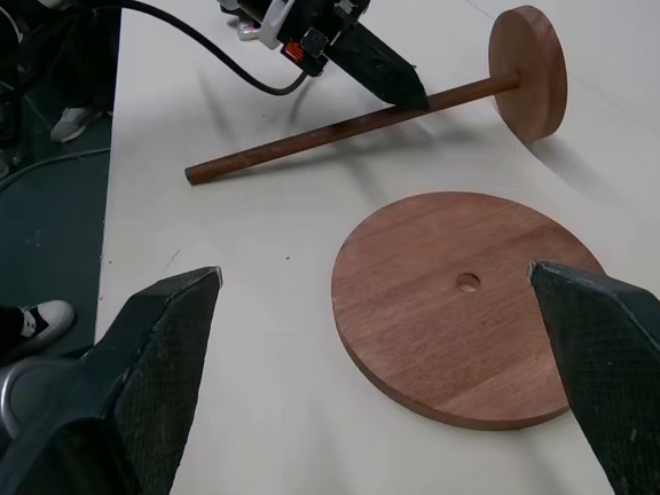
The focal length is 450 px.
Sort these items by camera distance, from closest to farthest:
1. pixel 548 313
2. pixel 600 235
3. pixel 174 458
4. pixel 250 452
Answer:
1. pixel 174 458
2. pixel 548 313
3. pixel 250 452
4. pixel 600 235

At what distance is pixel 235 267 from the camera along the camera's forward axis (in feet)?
0.865

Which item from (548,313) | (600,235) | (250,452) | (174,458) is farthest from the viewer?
(600,235)

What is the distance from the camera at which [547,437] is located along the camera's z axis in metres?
0.191

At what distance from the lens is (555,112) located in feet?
0.957

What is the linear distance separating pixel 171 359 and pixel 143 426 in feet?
0.040

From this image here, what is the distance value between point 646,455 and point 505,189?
24.9cm

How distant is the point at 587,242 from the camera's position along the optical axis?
26.1 cm

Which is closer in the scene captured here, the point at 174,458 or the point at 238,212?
the point at 174,458

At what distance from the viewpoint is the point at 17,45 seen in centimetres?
27.2

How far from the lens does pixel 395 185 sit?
30.2 cm

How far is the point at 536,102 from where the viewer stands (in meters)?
0.299

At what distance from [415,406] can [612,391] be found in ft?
0.432

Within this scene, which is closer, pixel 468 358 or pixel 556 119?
pixel 468 358

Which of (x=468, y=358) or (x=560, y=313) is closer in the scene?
(x=560, y=313)

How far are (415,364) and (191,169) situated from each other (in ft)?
0.666

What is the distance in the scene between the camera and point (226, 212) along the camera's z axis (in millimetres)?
295

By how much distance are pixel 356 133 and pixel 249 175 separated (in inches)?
3.20

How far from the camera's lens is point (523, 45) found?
0.970 feet

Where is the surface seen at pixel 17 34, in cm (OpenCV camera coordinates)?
(-19.1, -13.0, 27.0)

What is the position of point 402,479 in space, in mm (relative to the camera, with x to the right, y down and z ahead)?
(29, 94, 183)

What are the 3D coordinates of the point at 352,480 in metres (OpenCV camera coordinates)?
(0.009, 0.095, 0.185)

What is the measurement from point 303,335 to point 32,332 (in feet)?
3.734
